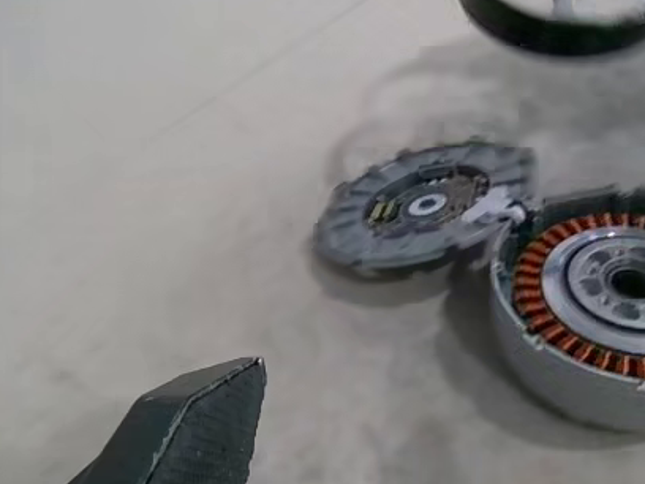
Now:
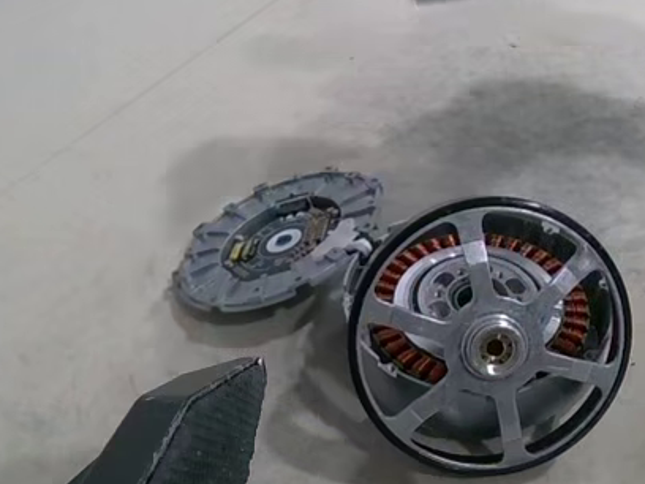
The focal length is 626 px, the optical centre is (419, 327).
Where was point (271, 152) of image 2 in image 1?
[414, 118]
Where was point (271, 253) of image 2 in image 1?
[413, 216]
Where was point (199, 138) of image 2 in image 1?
[343, 99]
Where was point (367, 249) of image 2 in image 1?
[520, 217]
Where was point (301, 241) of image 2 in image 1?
[446, 206]
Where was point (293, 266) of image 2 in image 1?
[441, 227]
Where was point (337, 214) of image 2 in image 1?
[486, 182]
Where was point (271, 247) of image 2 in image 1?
[413, 210]
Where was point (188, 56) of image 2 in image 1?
[335, 20]
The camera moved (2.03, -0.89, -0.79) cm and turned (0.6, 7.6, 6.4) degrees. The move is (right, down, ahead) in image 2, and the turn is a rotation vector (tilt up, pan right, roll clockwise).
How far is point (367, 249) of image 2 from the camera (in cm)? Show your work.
Same point in image 1: (520, 217)
Lens distortion: small
With the camera's turn undone = (520, 217) rotated by (-0.6, -7.6, -6.4) degrees = (424, 219)
Disparity in x = 424 - 367 = 57 px
Pixels from centre = 424 - 419 = 5 px
Depth = (focal length · move right - pixels from centre · move ahead) / disparity = (626 · 2.03 - 5 · (-0.79)) / 57 = (1270.78 - (-3.95)) / 57 = 1274.73 / 57 = 22.4 cm
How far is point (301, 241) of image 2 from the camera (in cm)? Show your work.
Same point in image 1: (446, 206)
Lens distortion: small
With the camera's turn undone = (446, 206) rotated by (-0.6, -7.6, -6.4) degrees = (350, 215)
Disparity in x = 350 - 301 = 49 px
Pixels from centre = 350 - 419 = -69 px
Depth = (focal length · move right - pixels from centre · move ahead) / disparity = (626 · 2.03 - (-69) · (-0.79)) / 49 = (1270.78 - 54.51) / 49 = 1216.27 / 49 = 24.8 cm
